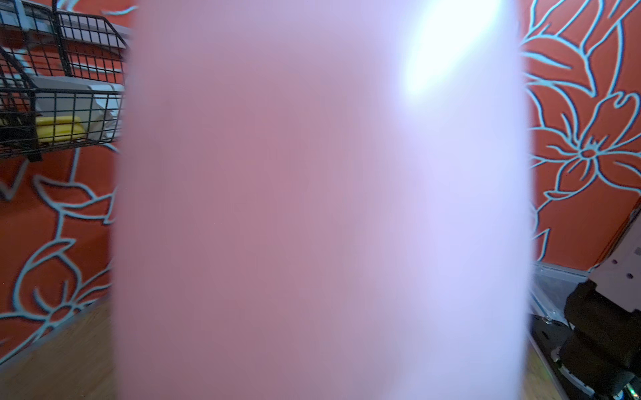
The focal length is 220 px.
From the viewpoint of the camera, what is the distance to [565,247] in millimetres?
575

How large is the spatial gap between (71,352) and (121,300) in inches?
14.44

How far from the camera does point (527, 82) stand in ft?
1.599

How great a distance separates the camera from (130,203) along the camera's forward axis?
95 mm

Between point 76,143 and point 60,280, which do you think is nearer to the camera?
point 76,143

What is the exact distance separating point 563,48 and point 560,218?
14.42 inches

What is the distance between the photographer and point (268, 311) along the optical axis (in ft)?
0.272

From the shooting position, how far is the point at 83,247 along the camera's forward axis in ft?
1.203

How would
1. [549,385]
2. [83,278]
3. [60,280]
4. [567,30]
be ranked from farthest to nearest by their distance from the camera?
[567,30], [83,278], [60,280], [549,385]

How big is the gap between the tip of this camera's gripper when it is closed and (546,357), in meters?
0.490

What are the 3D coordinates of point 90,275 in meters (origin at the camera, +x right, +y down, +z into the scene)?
(-0.399, 0.131, 0.381)

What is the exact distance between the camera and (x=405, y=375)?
0.062 m

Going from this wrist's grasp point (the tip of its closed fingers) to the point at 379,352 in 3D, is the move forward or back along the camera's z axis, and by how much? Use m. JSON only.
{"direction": "back", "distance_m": 0.018}

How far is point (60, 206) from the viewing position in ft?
1.091

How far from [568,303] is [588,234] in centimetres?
35.0

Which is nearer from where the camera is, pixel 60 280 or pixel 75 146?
pixel 75 146

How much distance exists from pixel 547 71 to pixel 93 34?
80.8 centimetres

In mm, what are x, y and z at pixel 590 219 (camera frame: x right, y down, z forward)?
(643, 60, 540)

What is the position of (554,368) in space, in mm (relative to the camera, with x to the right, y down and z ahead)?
(356, 255, 346)

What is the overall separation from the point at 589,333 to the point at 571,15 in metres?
0.539

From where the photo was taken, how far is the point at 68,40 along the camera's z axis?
28.5cm

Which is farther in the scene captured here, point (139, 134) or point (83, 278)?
point (83, 278)

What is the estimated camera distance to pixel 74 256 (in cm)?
35.7

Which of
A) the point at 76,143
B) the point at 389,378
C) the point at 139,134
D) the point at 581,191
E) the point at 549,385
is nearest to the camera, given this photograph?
the point at 389,378

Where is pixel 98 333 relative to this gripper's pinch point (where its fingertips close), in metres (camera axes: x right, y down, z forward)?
(-0.330, 0.142, 0.231)

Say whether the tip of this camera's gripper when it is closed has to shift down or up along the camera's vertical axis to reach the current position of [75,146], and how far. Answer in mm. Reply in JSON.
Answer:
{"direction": "up", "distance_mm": 97}

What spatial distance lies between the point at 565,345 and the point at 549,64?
1.649ft
